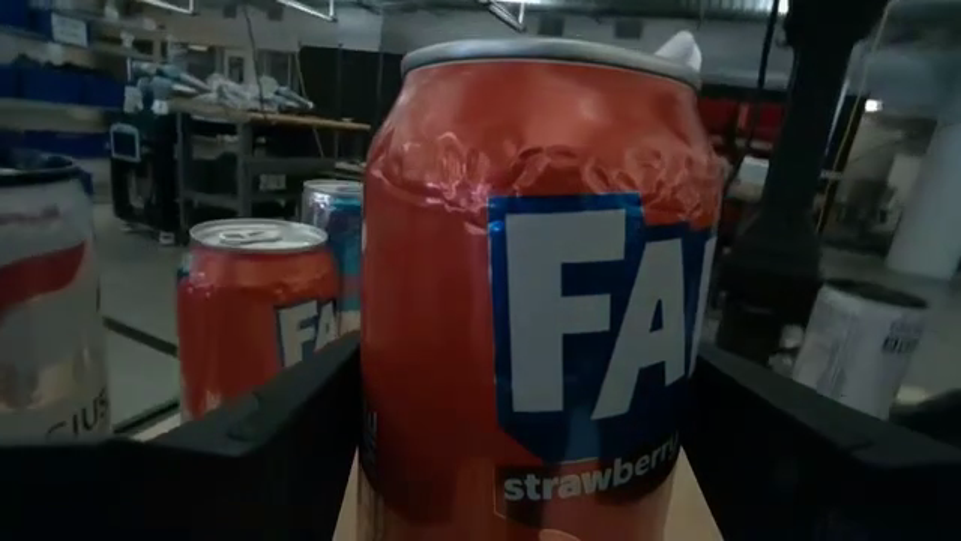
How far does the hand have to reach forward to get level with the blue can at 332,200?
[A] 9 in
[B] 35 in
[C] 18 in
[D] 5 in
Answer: D
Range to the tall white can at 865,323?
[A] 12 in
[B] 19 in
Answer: A
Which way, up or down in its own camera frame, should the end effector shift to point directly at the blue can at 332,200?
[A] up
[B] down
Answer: A
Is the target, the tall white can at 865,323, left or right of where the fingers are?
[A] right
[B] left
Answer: A
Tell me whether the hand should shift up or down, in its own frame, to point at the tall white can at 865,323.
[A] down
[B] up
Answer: A
